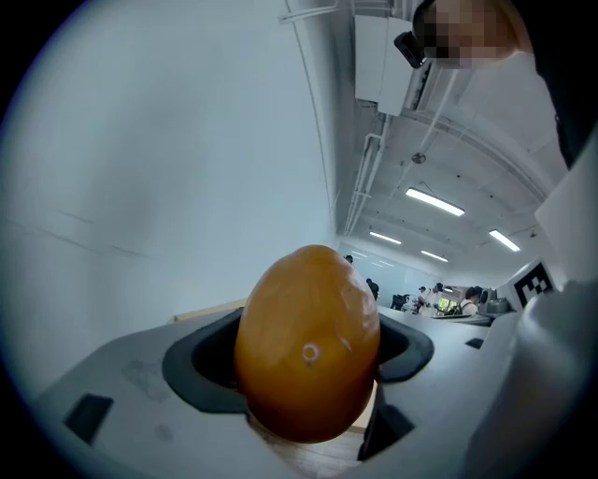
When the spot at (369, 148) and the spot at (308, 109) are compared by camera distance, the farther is the spot at (369, 148).
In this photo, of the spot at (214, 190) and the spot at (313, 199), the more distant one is the spot at (313, 199).
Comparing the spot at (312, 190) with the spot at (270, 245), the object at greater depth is the spot at (312, 190).
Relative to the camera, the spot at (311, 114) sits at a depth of 0.810 metres.
